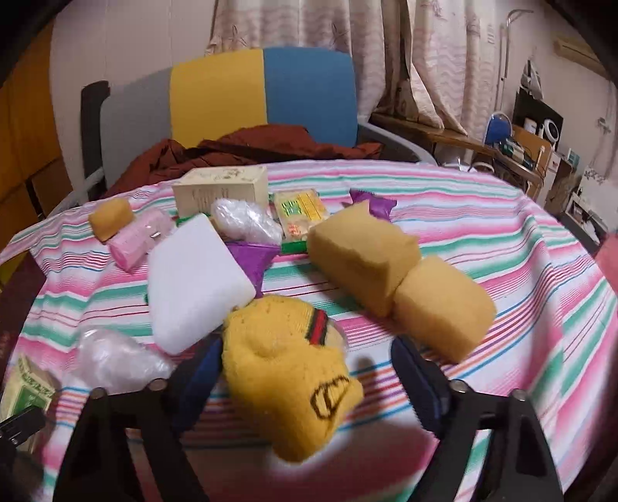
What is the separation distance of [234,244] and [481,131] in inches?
69.43

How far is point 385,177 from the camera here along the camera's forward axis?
0.354 m

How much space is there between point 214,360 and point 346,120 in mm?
1002

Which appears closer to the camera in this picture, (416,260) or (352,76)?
(416,260)

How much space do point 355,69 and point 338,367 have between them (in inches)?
47.42

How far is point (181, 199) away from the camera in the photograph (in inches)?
8.80

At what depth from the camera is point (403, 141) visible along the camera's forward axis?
0.636 meters

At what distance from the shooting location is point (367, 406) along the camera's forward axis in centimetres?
11.2

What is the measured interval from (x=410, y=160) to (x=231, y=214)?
612 millimetres

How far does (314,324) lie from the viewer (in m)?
0.102

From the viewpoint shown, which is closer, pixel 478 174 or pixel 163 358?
pixel 163 358

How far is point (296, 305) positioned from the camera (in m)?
0.107

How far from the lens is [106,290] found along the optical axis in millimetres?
166

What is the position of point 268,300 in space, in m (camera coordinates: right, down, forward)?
(-0.017, 0.013, 0.106)

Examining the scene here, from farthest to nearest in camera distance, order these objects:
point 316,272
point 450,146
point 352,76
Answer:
point 450,146 > point 352,76 > point 316,272

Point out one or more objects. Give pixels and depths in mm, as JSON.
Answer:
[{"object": "white sponge", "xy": [193, 277], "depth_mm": 122}, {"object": "yellow knitted sock", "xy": [287, 366], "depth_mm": 85}]

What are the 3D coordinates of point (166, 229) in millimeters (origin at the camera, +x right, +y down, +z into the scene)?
(-132, -38, 194)

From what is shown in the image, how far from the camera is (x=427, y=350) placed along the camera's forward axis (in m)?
0.138
